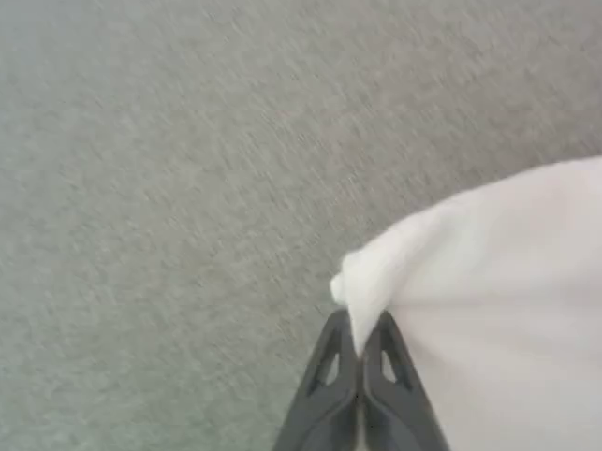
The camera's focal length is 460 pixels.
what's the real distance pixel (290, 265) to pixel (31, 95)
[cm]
12.8
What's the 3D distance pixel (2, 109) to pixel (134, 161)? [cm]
6.8
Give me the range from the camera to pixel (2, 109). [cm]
19.6
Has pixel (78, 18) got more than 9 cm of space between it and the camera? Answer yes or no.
yes
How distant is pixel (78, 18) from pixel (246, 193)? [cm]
12.1
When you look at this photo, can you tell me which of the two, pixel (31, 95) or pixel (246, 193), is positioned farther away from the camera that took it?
pixel (31, 95)
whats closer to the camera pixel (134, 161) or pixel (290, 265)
pixel (290, 265)
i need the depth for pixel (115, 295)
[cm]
14.9
